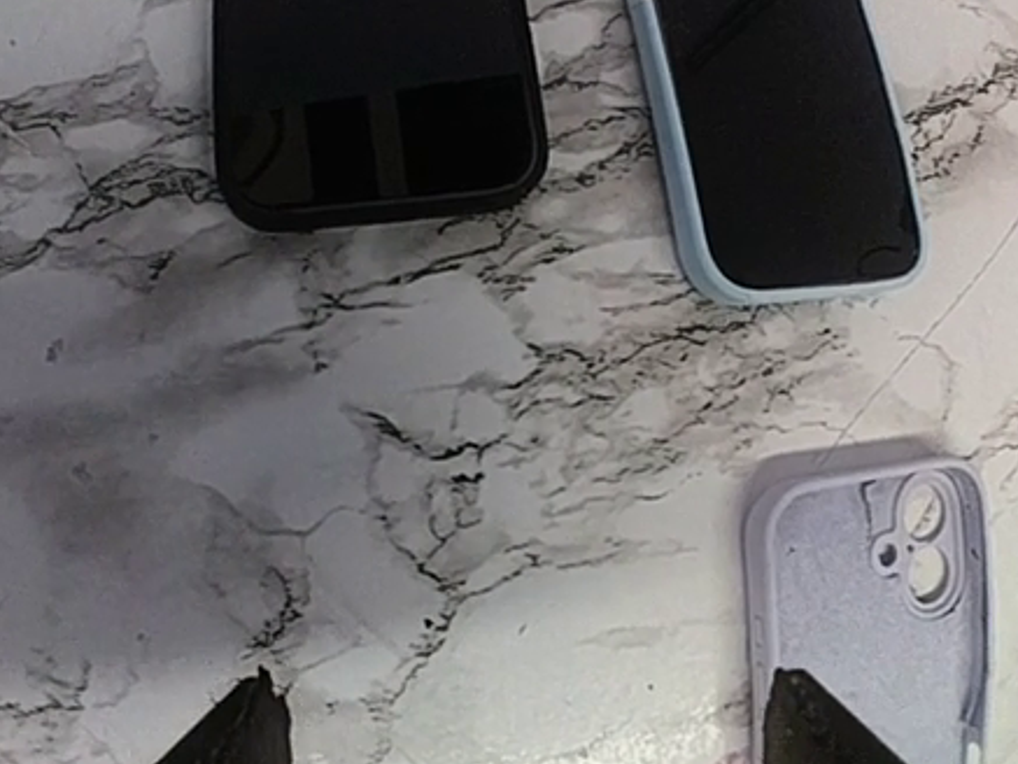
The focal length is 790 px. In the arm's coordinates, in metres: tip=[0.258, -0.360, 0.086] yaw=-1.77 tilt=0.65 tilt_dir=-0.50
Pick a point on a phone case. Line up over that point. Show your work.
Phone case: pixel (846, 609)
Spot straight below the gripper: (452, 612)
Gap right in the picture ≈ 0.100 m
Gap up in the picture ≈ -0.008 m
Picture right, in the arm's axes = (cos(yaw), sin(yaw)) = (cos(-1.77), sin(-1.77)) = (-0.198, -0.980)
Picture up, in the arm's axes = (-sin(yaw), cos(yaw)) = (0.980, -0.198)
Move = gap right × picture right + gap up × picture up = 0.100 × (-0.198, -0.980) + (-0.008) × (0.980, -0.198) = (-0.028, -0.096) m
Target = tip + move = (0.258, -0.360) + (-0.028, -0.096) = (0.230, -0.456) m
Length of the move = √((-0.028)² + (-0.096)²) = 0.100 m
Lined up to begin with (within 0.02 m)? 0.100 ≥ 0.02, so no
